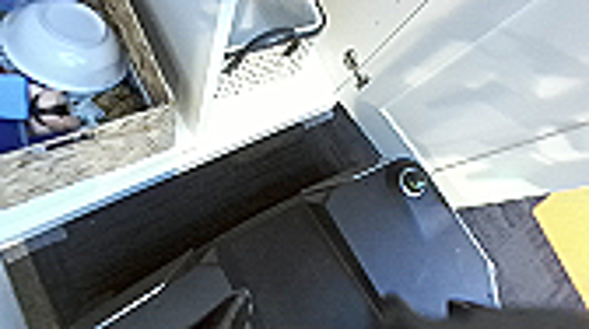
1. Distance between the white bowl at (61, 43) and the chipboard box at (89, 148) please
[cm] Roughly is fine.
20 centimetres
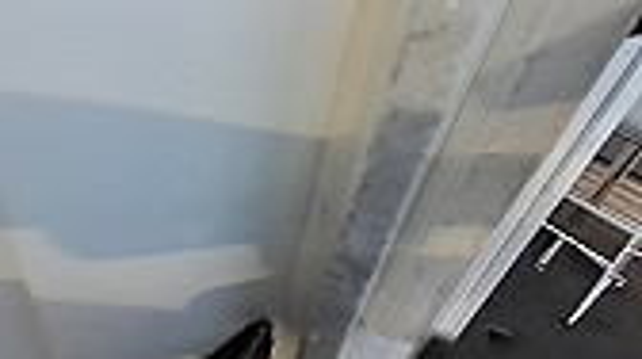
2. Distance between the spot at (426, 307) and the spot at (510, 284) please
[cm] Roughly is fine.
165 centimetres
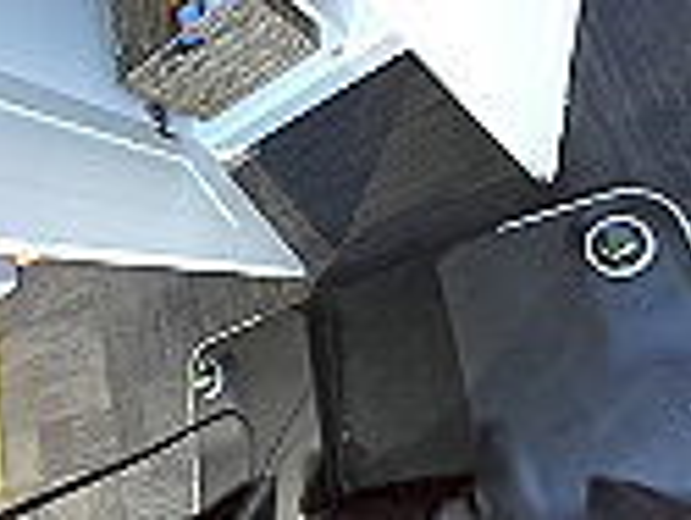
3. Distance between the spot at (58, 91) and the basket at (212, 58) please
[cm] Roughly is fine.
27 centimetres
